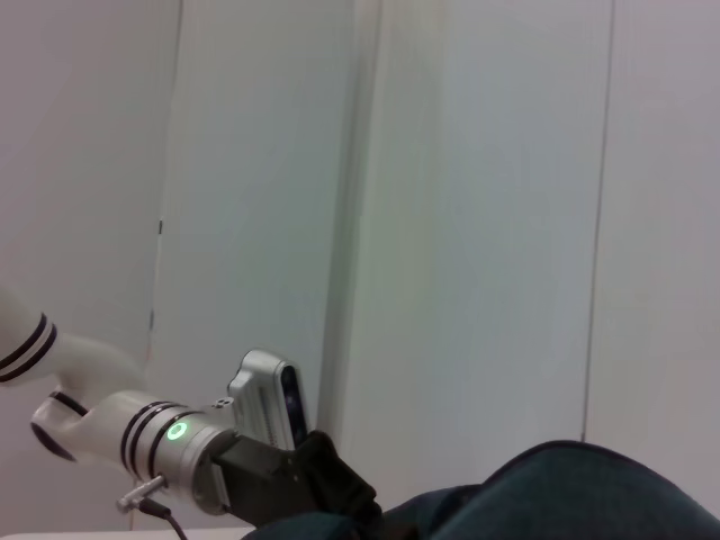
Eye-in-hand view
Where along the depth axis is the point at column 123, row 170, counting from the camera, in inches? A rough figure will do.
Roughly 59 inches.
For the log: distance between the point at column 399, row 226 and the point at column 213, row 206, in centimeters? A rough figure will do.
Roughly 48 centimeters.
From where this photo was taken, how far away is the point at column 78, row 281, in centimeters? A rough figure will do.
Roughly 150 centimeters.
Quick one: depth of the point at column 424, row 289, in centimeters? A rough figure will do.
Roughly 110 centimeters.
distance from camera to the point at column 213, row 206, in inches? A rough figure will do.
Roughly 59 inches.
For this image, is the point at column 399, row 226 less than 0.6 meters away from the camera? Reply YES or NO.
NO.
